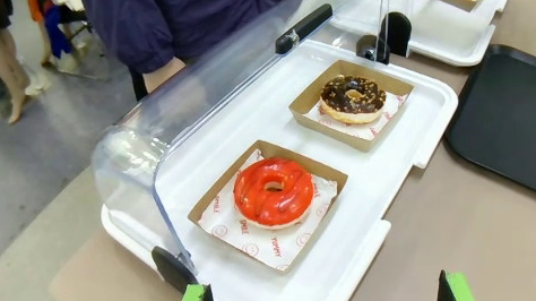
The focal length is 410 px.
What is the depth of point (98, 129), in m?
1.950
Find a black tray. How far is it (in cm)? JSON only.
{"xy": [529, 119], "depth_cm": 58.1}
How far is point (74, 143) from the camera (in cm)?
189.4
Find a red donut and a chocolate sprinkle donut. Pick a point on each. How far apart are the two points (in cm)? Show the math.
Red donut: pixel (274, 189), depth: about 46.7 cm
Chocolate sprinkle donut: pixel (346, 93), depth: about 57.8 cm
Offset across the image: about 16.3 cm
Depth offset = 57.8 - 46.7 = 11.1 cm
Total distance = sqrt(offset across the image^2 + depth offset^2) = sqrt(16.3^2 + 11.1^2) = 19.7 cm
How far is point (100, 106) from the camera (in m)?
2.072
